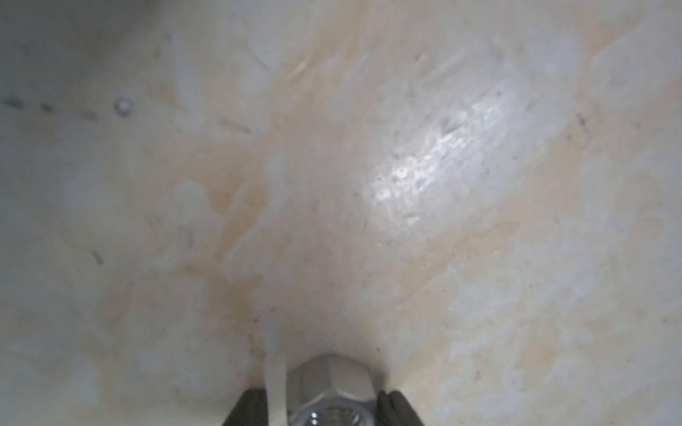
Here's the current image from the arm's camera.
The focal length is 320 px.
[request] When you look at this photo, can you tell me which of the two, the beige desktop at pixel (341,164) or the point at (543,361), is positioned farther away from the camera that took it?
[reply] the point at (543,361)
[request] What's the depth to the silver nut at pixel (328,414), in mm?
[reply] 85 millimetres
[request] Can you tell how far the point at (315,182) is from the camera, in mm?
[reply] 68 millimetres
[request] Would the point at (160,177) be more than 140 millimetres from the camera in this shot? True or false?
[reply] false
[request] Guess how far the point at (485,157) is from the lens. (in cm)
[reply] 7.3 centimetres
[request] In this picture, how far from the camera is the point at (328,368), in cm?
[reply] 8.4 centimetres
